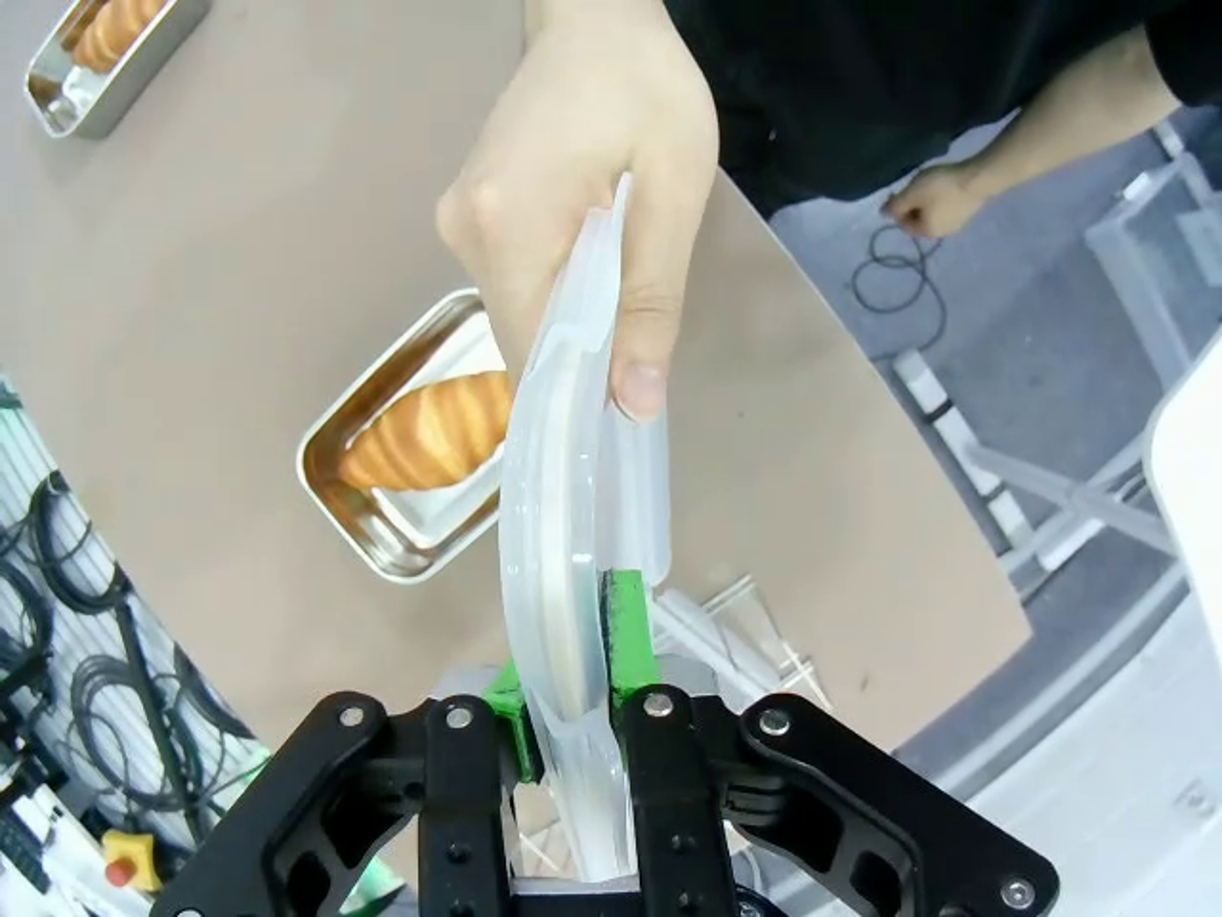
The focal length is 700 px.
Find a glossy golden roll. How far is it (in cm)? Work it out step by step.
Location: (434, 434)
Edge pixels: (414, 389), (438, 486)
Apparent span = sqrt((438 - 414)^2 + (486 - 389)^2) = 100 px
Actual span ≈ 6.6 cm
Distance = focal length * actual span / apparent span = 700 * 6.6 / 100 = 46.2 cm
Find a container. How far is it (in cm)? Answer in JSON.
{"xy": [73, 100], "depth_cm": 44.4}
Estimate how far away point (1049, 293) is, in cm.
129.7
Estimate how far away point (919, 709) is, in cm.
51.5
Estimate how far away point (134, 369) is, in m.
0.493
